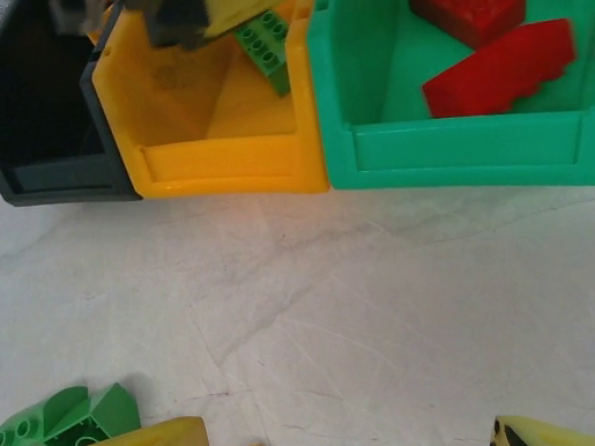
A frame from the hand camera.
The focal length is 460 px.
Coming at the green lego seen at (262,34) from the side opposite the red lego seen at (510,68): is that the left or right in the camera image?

Left

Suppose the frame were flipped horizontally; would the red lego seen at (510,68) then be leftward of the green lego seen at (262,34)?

Yes

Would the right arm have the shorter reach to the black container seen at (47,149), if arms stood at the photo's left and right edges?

No

